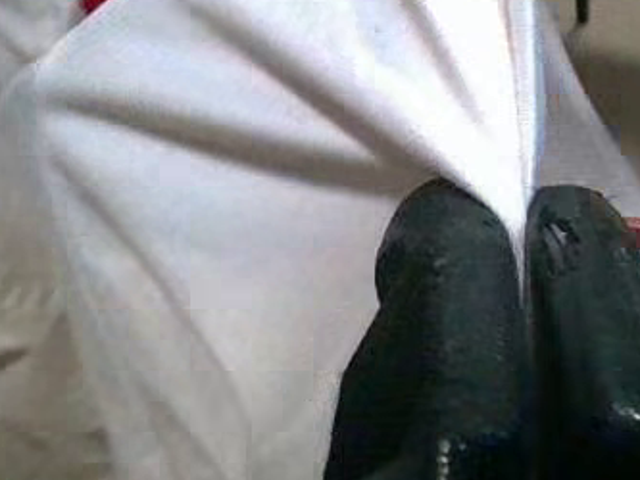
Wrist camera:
- Could you figure out which of the point at <362, 131> and the point at <245, 260> is farther away?
- the point at <245, 260>
- Could you figure out which of the point at <320, 96> and the point at <250, 358> is farther away?
- the point at <250, 358>
- Could you figure out which of the point at <358, 442> and the point at <204, 139> is farther away?
- the point at <204, 139>
- How far into the scene is the point at <494, 239>, counting from the camera? A rough figure will do.
- 0.08 m
- How far is the point at <250, 358> to the point at <494, 239>? A rough figure will do.
- 0.07 m
